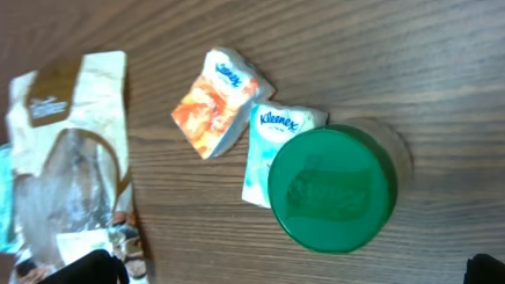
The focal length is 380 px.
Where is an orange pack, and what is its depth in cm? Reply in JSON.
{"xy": [229, 85], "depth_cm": 27.0}
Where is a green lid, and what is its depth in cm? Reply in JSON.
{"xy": [332, 181], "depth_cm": 19.0}
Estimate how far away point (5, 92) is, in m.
0.431
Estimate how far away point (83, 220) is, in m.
0.339
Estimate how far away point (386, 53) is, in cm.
25.5
